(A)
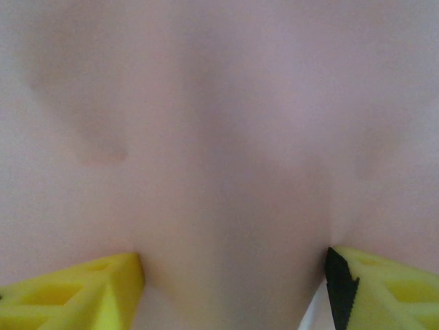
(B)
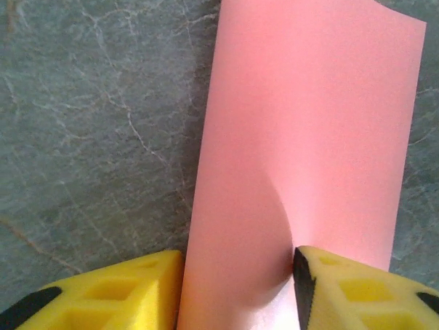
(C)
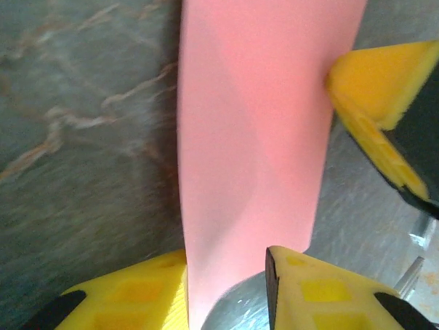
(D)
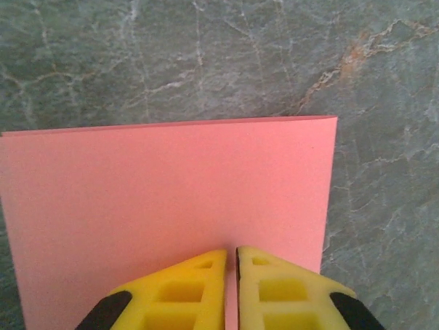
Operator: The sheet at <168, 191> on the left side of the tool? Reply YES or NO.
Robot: YES
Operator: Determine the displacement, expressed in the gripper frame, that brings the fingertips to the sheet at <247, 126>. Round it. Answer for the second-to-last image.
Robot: right by 0 centimetres / up by 4 centimetres / forward by 3 centimetres
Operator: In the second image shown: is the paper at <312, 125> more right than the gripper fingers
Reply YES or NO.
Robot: YES
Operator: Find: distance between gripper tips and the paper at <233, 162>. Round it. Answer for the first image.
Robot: ~3 centimetres
